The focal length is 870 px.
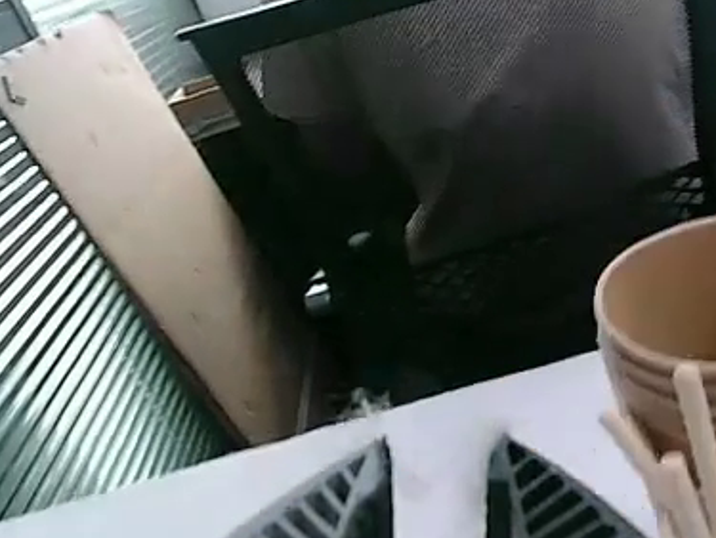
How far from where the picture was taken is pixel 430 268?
0.859 m

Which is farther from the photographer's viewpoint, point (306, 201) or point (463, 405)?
point (306, 201)

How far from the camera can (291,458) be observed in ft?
1.627

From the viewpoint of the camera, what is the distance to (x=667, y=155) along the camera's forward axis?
2.532 feet

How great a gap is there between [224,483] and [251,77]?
1.382 ft

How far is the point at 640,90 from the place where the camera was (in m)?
0.743

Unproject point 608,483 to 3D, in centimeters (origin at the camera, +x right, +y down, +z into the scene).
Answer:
(12.1, 10.4, 41.1)

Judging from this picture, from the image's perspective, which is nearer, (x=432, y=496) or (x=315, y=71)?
(x=432, y=496)

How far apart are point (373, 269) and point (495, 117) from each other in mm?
199

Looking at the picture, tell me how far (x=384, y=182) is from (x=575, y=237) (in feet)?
0.636

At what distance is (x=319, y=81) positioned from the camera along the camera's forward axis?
31.24 inches

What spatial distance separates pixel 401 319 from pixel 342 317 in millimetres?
60

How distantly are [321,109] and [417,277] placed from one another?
0.622 feet

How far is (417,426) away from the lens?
48.5 centimetres

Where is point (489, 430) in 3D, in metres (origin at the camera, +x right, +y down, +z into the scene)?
(0.071, 0.087, 0.464)

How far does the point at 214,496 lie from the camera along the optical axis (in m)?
0.488

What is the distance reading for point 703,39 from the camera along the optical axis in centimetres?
69.5

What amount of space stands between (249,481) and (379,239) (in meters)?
0.411

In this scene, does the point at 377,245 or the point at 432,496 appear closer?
the point at 432,496

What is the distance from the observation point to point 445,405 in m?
0.492

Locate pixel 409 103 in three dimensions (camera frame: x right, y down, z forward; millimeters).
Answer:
(46, -147, 774)
